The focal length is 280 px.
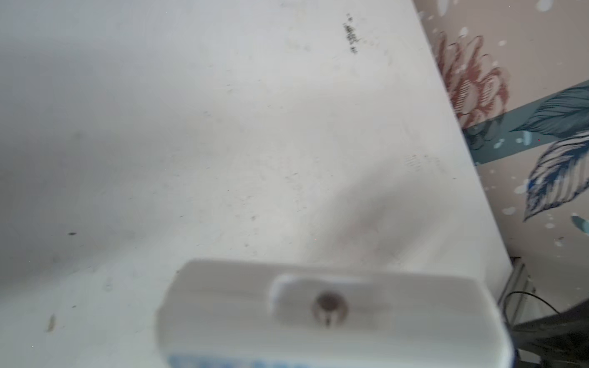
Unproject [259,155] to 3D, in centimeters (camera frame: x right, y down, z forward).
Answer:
(-3.3, -2.7, 27.7)

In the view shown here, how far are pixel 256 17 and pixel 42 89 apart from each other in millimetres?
208

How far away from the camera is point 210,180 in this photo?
24.3 centimetres

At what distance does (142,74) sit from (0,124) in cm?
8.9

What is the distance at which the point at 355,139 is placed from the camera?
366 millimetres

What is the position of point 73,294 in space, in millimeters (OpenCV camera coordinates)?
(-129, 61, 181)

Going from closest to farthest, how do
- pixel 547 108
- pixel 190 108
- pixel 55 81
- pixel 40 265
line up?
1. pixel 40 265
2. pixel 55 81
3. pixel 190 108
4. pixel 547 108

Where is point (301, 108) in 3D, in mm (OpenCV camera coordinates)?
(10, -82, 324)

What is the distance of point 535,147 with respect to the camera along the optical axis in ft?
1.75

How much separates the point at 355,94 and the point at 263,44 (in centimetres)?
14.8

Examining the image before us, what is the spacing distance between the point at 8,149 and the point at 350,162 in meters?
0.29

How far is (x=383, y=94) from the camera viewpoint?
43.3cm

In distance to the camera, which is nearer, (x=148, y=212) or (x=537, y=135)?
(x=148, y=212)

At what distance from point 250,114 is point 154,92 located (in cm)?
8.3

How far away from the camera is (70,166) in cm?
19.4

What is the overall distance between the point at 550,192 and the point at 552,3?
1.096 feet

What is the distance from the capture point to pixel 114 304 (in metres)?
0.19

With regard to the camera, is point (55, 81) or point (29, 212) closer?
point (29, 212)

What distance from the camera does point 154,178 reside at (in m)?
0.22

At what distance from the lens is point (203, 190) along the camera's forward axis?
0.24 meters

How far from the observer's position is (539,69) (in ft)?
1.63

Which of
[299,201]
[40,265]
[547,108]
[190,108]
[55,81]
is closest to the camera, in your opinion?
[40,265]

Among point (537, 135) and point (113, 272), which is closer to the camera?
point (113, 272)
